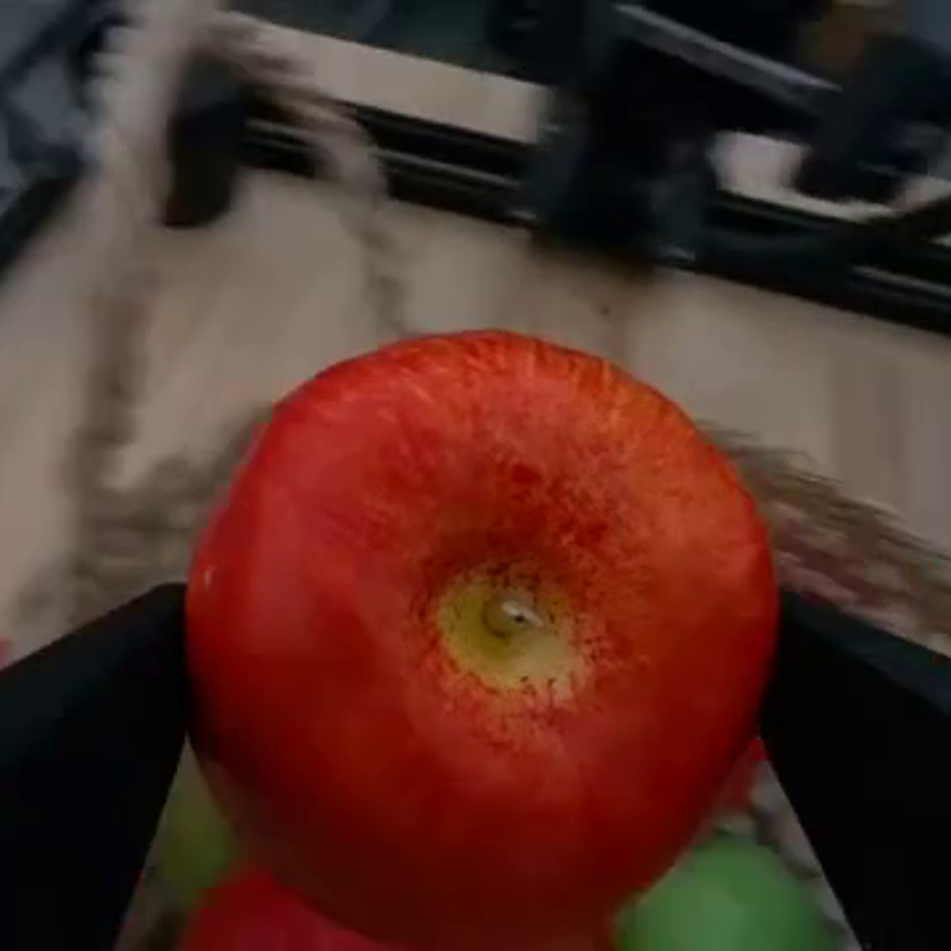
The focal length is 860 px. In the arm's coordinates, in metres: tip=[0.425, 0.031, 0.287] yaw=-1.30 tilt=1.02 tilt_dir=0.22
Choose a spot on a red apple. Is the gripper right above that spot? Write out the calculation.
Red apple: at (484, 635)
Where the gripper would land: (484, 631)
Error right in the picture ≈ -0.003 m
Error up in the picture ≈ -0.010 m
Picture right, in the arm's axes = (cos(yaw), sin(yaw)) = (cos(-1.30), sin(-1.30)) = (0.267, -0.964)
Picture up, in the arm's axes = (-sin(yaw), cos(yaw)) = (0.964, 0.267)
Move = error right × picture right + error up × picture up = -0.003 × (0.267, -0.964) + (-0.010) × (0.964, 0.267) = (-0.010, 0.000) m
Target = tip + move = (0.425, 0.031) + (-0.010, 0.000) = (0.415, 0.031) m
Length of the move = √((-0.010)² + 0.000²) = 0.010 m
Lined up (within 0.02 m)? 0.010 < 0.02, so yes
